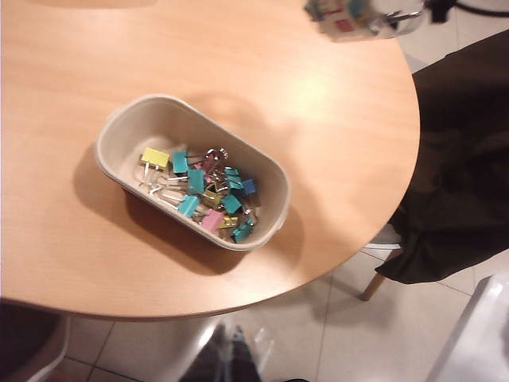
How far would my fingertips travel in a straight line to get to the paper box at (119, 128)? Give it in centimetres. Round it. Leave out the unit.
30
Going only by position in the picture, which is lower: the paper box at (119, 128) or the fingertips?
the fingertips
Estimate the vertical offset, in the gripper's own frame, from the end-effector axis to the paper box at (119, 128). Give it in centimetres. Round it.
down: 4
